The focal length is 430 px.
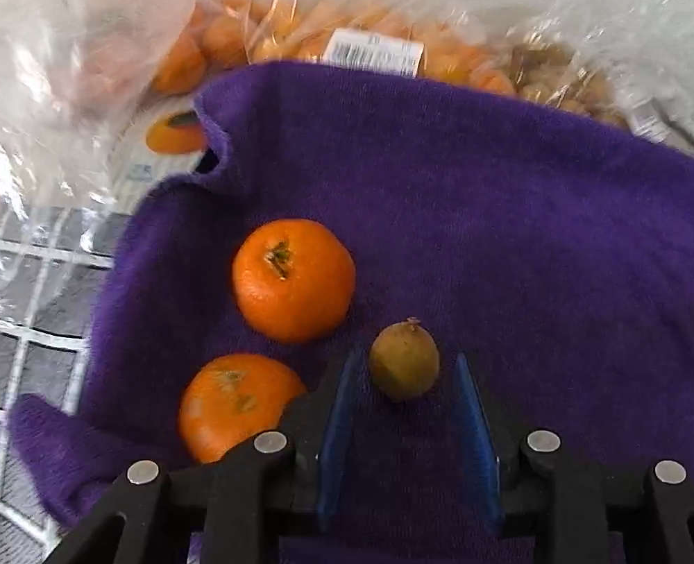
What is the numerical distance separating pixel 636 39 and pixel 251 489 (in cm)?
31.9

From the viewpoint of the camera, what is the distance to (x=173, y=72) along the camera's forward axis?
8.86 inches

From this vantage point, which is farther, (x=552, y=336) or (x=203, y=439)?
(x=552, y=336)

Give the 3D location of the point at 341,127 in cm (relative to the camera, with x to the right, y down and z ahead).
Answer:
(-0.4, -7.3, 19.5)

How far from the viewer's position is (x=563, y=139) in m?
0.188

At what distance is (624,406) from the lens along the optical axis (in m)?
0.140

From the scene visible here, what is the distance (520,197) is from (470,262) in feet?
0.169

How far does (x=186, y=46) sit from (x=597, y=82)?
0.250 meters

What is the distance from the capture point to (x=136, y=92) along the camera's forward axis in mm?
172

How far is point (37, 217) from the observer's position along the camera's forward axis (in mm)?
171

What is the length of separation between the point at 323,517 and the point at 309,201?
0.465ft

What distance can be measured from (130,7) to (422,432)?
0.270m

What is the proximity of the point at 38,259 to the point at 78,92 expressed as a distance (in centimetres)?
8.3

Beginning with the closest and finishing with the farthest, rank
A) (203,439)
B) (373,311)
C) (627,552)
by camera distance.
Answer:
(627,552)
(203,439)
(373,311)

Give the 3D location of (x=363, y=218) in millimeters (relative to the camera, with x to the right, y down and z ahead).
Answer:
(7, -27, 183)

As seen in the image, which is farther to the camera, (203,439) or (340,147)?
(340,147)

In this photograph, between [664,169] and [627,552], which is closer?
[627,552]

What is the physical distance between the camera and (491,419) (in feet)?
0.283

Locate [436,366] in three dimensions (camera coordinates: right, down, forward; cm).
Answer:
(2.9, 2.8, 13.5)

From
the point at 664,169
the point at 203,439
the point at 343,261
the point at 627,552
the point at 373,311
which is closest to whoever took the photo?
the point at 627,552

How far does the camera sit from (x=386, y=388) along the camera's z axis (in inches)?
5.30

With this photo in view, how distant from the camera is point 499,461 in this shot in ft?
0.240

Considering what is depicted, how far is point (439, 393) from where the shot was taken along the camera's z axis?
0.476 feet
